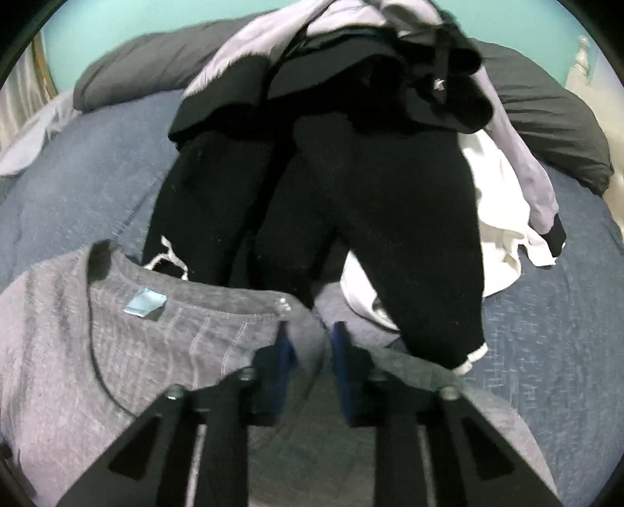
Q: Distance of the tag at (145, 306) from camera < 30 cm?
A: Yes.
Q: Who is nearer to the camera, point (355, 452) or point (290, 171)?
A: Point (355, 452) sits closer.
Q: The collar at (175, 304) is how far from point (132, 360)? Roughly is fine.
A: About 5 cm.
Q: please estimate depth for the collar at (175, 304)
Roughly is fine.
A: 13 cm.
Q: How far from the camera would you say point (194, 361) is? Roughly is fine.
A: Depth: 11 cm.
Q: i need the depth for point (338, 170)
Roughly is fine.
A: 13 cm.
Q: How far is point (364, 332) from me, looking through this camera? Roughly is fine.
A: Looks like 13 cm.
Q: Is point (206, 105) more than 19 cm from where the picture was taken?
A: No.
